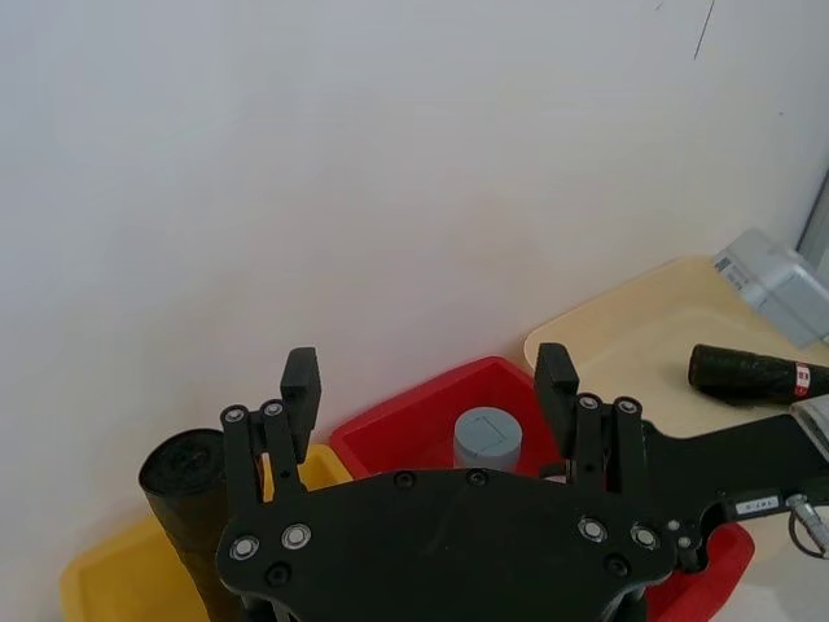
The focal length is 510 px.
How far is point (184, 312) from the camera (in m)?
0.31
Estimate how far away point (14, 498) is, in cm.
29.6
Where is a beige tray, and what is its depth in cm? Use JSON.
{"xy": [622, 325], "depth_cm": 56.1}
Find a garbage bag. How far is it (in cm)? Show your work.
Location: (751, 376)
Endpoints: (754, 403), (762, 354)
Size in pixels = sqrt((762 - 754)^2 + (403 - 354)^2) = 50 px
Actual size: about 4.8 cm
Depth = focal length * actual size / size in pixels = 510 * 4.8 / 50 = 49.0 cm
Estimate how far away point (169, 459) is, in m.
0.26
